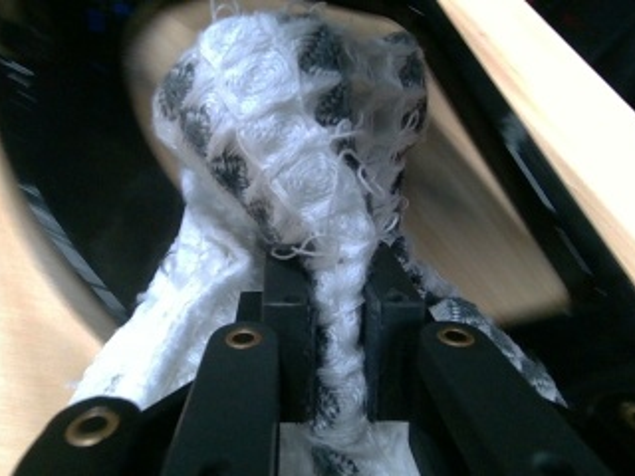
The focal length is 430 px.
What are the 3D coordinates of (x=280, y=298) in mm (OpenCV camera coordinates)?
(-6, 10, 73)

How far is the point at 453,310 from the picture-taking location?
0.330 feet

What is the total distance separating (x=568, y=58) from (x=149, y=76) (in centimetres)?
35.3

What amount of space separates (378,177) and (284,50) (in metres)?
0.03

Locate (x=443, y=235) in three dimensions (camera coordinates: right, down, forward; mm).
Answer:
(50, -1, 177)

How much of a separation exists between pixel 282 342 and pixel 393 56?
60 millimetres

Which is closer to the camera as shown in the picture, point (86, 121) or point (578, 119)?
point (86, 121)

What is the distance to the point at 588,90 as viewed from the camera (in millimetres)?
346

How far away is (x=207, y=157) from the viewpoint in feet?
0.27

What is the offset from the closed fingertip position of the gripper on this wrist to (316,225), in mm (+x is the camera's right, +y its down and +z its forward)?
(-1, -9, -33)

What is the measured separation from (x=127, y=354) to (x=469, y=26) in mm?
322

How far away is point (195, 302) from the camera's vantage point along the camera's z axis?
0.09 metres

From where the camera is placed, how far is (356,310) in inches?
3.19

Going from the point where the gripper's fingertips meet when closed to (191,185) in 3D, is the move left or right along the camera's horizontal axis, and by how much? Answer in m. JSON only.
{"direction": "left", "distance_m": 0.028}

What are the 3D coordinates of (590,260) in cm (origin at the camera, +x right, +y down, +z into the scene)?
(13.0, 1.1, 21.4)

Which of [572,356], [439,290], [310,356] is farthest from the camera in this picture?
[572,356]

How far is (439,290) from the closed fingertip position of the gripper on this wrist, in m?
0.03

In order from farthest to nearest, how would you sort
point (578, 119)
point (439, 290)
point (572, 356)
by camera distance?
point (578, 119) → point (572, 356) → point (439, 290)

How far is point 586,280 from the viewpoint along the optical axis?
204 mm

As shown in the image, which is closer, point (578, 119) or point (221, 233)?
point (221, 233)

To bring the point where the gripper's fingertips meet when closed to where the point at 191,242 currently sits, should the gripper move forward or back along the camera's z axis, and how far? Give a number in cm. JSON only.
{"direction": "back", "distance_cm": 2.2}

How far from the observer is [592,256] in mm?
217

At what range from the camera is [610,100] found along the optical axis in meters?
0.35

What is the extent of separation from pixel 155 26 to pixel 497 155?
17.4cm

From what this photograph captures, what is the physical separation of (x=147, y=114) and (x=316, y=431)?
0.12 meters

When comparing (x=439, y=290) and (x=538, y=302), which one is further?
(x=538, y=302)

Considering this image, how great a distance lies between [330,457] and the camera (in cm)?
8.1
